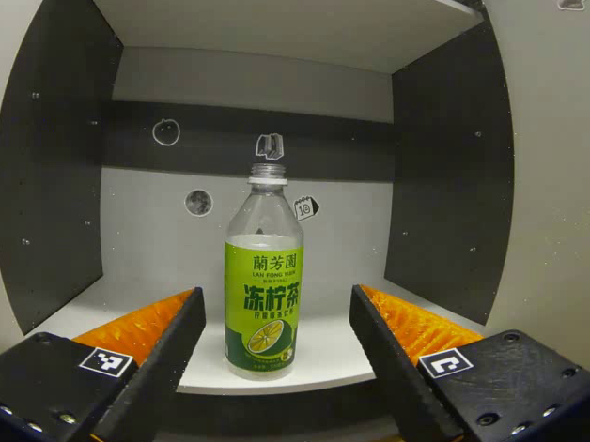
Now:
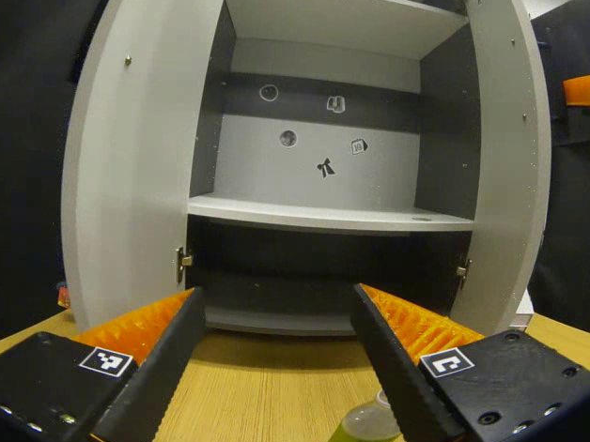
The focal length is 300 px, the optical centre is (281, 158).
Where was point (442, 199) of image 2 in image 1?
[432, 287]
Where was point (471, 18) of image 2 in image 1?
[489, 10]
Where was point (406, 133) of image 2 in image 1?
[372, 183]
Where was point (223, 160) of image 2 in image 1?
[109, 234]
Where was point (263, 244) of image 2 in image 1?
hidden
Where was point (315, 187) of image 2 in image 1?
hidden
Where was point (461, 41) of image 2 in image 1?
[474, 51]
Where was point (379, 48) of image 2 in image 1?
[336, 57]
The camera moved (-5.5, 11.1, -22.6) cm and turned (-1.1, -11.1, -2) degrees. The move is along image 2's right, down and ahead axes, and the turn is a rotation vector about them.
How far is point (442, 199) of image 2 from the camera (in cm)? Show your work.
In image 1: (432, 287)
Lens distortion: too large to triangulate
Estimated depth ≈ 52.2 cm
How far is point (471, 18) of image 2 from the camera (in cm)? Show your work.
In image 1: (489, 10)
Lens distortion: too large to triangulate
Estimated depth ≈ 40.6 cm
